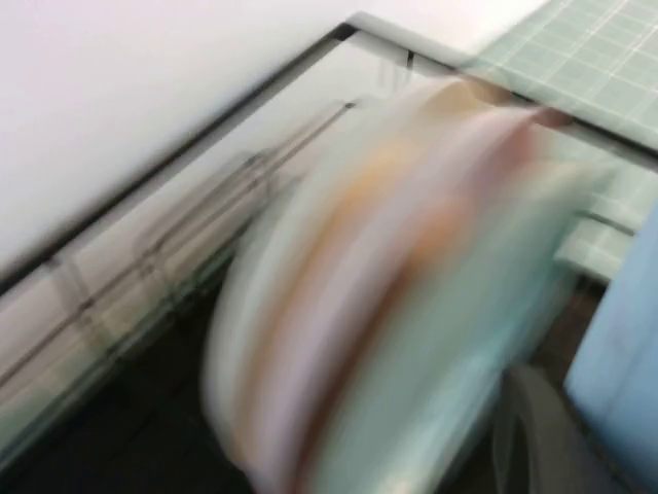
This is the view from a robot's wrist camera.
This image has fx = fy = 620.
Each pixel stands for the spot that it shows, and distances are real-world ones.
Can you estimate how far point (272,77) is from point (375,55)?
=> Best guess: 11 cm.
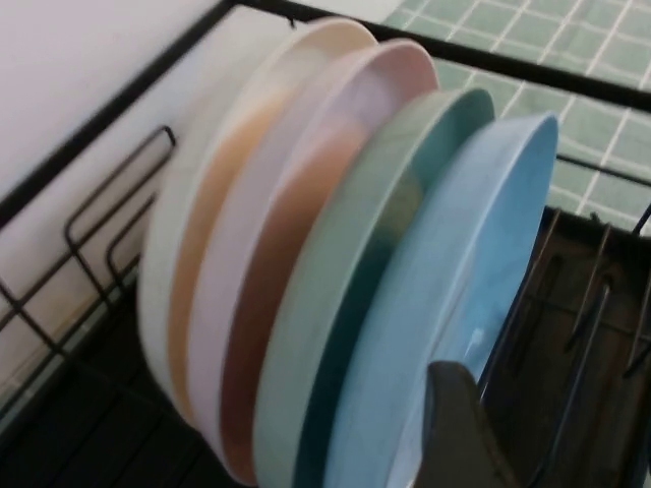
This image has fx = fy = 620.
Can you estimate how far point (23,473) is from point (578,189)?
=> Best guess: 43 cm.
